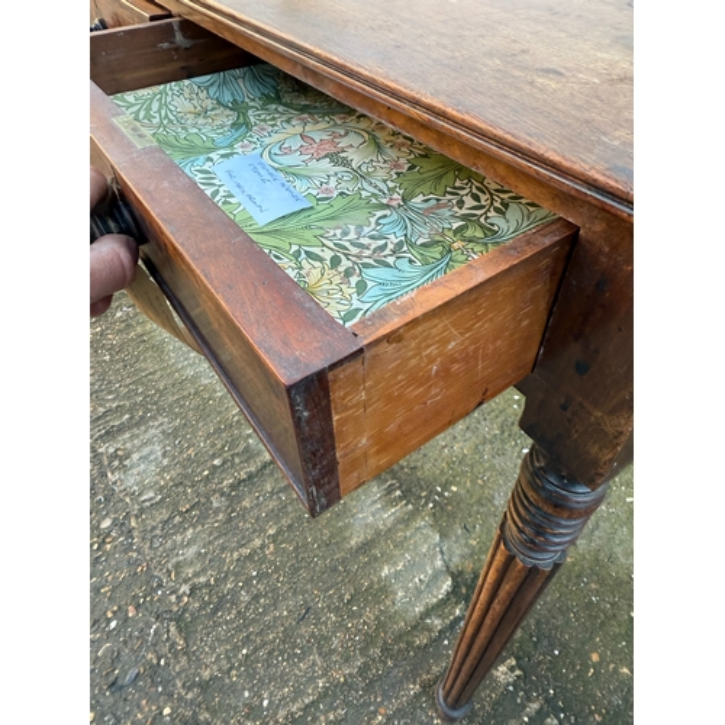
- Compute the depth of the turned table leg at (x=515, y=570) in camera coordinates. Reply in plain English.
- Estimated at 125 centimetres.
